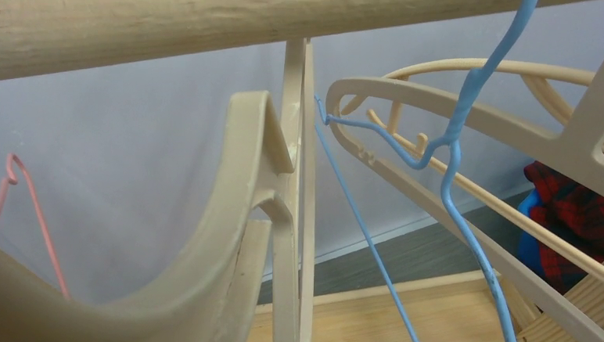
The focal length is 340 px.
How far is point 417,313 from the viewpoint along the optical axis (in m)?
0.518

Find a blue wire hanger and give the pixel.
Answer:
[461,113]

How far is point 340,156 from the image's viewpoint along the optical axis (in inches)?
22.56

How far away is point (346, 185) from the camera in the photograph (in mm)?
582

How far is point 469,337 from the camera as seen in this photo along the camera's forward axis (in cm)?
50.1

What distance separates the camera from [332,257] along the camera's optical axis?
1.882 feet

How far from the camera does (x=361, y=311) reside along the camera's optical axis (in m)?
0.524

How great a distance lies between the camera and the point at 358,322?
1.703ft

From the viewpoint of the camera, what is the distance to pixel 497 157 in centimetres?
61.3

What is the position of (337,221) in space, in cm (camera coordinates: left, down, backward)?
(-6.1, 8.6, -58.6)

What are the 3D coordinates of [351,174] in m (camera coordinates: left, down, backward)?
(-0.084, 0.007, -0.578)
